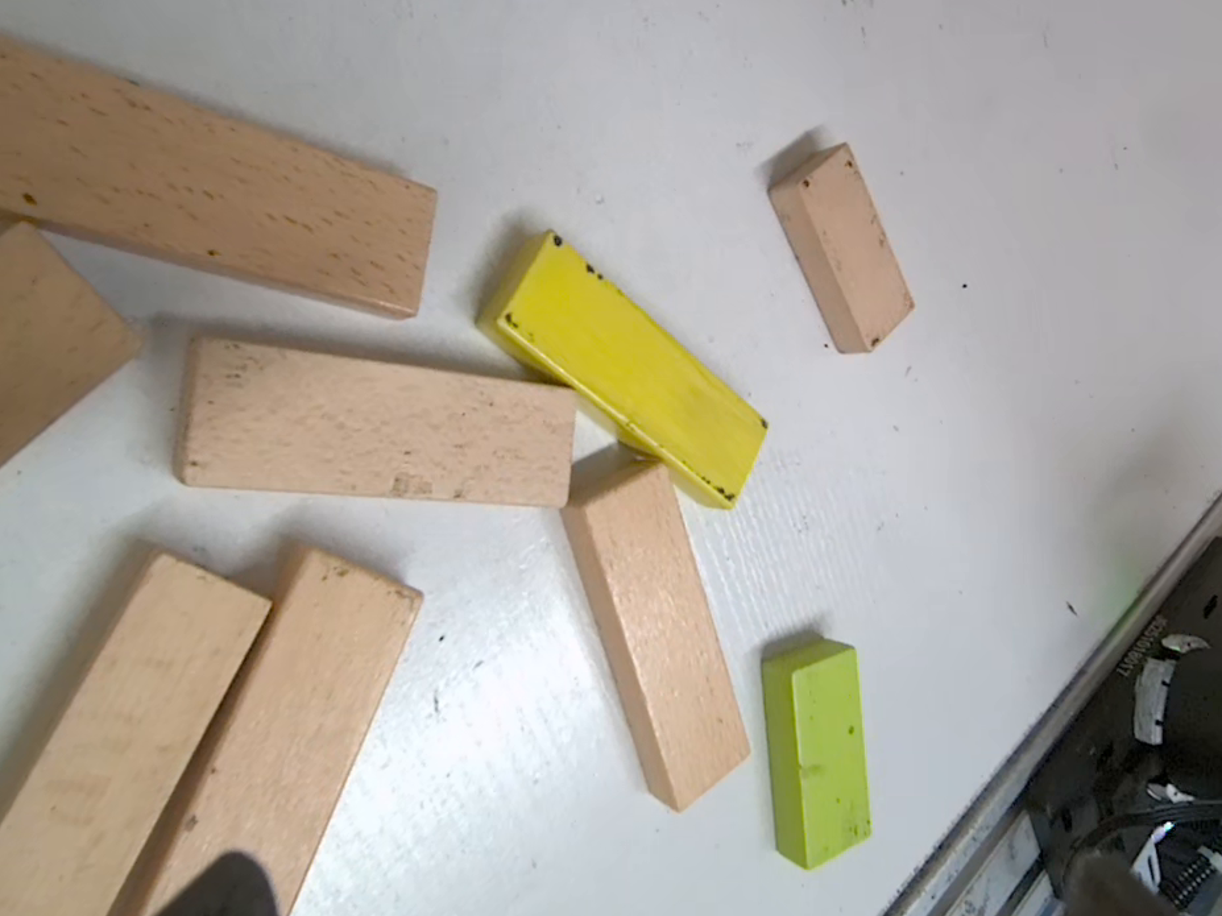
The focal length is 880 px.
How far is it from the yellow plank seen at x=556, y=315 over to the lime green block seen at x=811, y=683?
135 millimetres

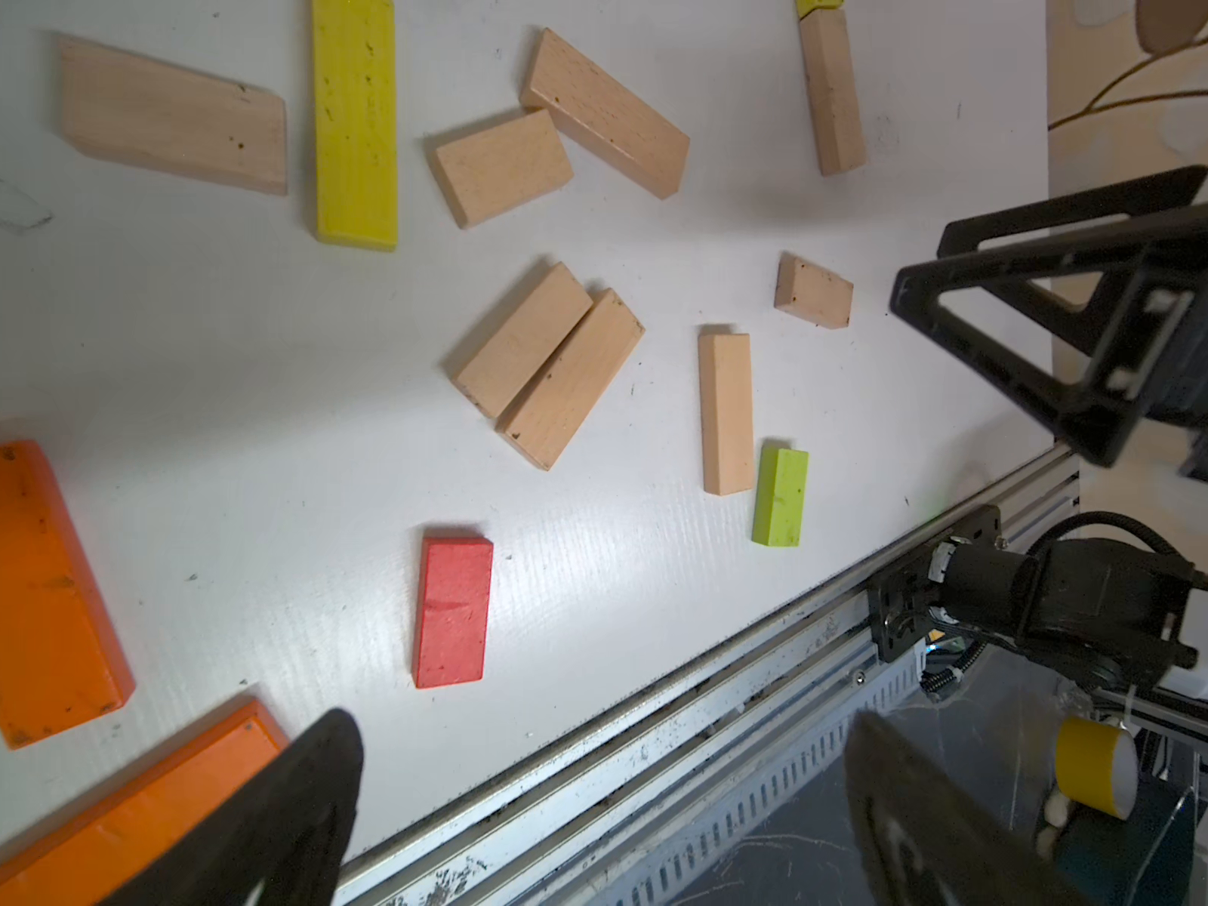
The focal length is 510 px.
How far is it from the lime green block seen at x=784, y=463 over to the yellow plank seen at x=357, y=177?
267 millimetres

